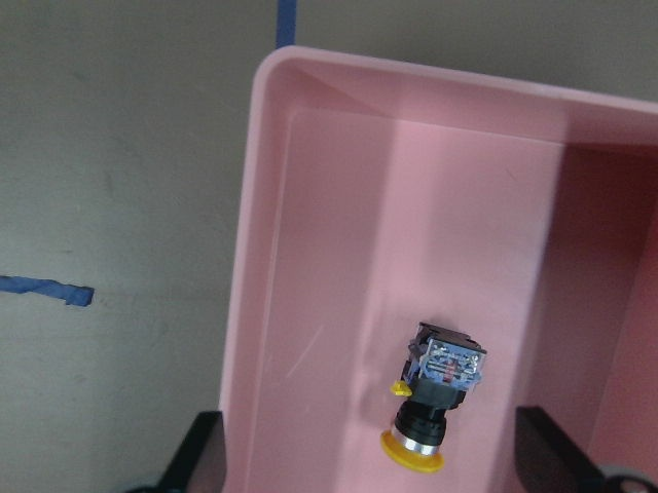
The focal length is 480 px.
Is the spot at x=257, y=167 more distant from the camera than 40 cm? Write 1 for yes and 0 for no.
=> 0
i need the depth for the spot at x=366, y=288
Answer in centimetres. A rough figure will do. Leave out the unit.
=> 28
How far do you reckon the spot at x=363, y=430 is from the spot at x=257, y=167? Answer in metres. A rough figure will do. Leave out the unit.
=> 0.19
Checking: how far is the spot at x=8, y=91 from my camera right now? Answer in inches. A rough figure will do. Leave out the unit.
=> 10
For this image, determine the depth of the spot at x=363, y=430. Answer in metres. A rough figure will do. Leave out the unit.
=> 0.29
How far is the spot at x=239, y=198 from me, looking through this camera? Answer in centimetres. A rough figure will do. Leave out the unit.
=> 27
